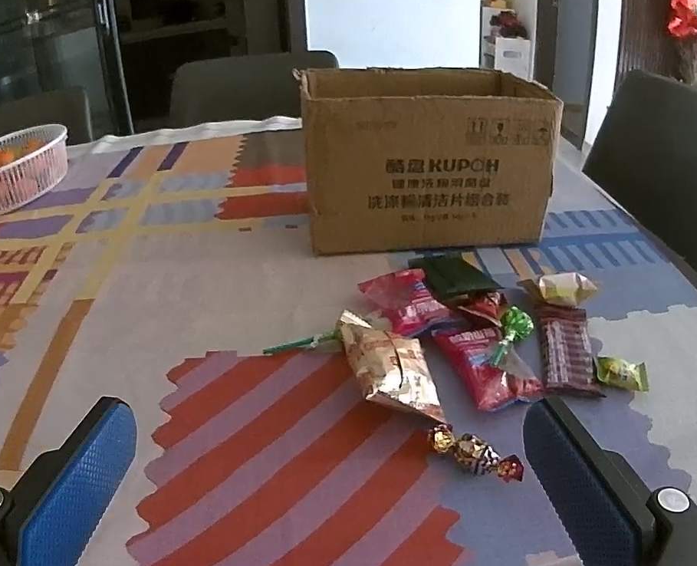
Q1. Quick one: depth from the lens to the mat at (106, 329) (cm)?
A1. Approximately 36.3 centimeters

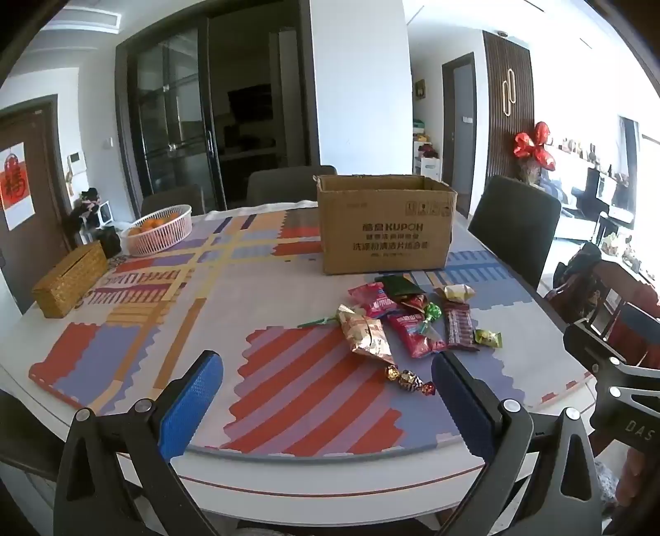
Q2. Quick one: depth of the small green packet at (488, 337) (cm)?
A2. Approximately 28.0 centimeters

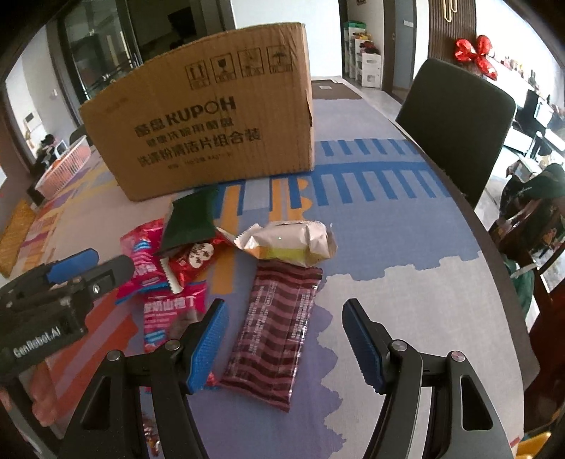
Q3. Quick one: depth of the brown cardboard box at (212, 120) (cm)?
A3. Approximately 15.7 centimeters

